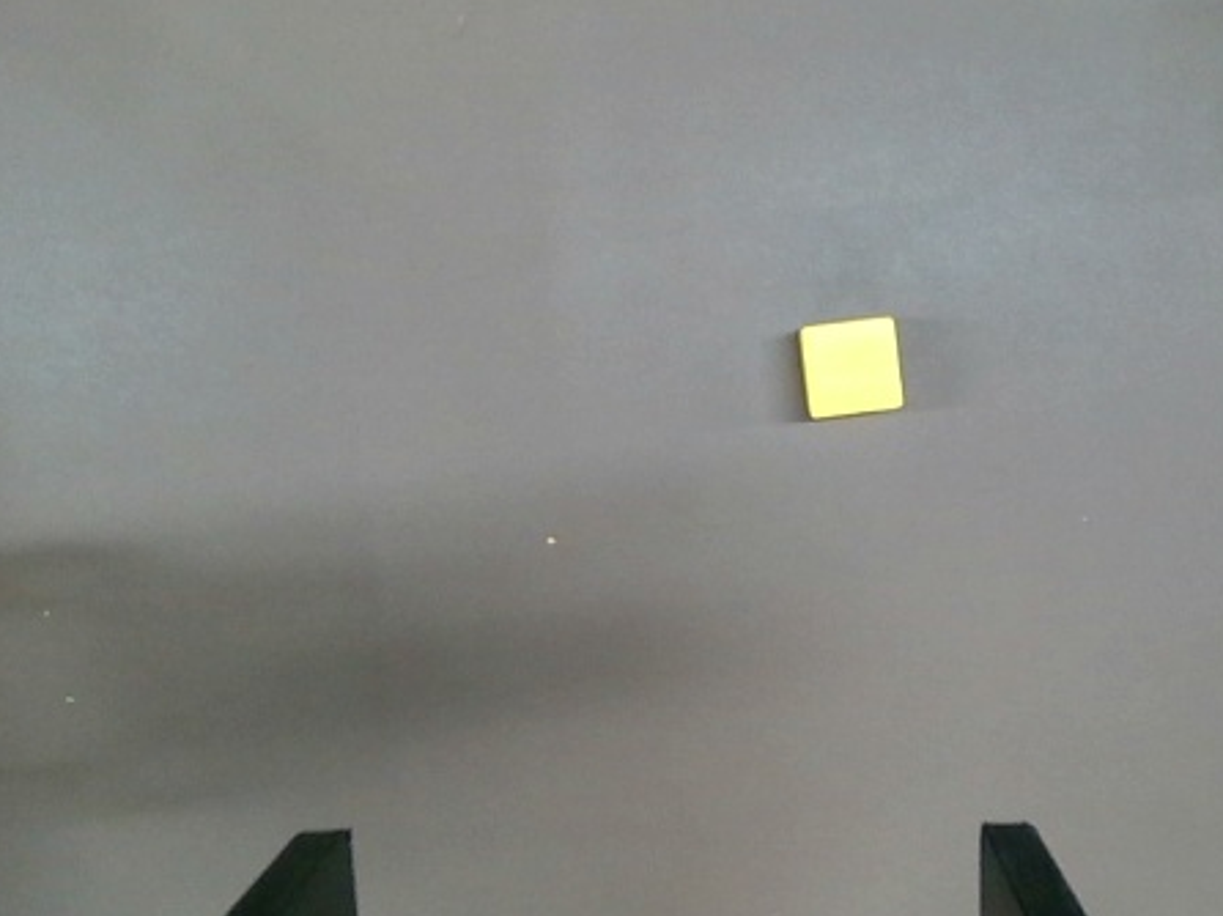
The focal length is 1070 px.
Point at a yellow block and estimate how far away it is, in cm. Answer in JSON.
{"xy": [851, 360], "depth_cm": 57.3}
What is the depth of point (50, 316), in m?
0.615
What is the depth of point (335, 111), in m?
0.597
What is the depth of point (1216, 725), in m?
0.630
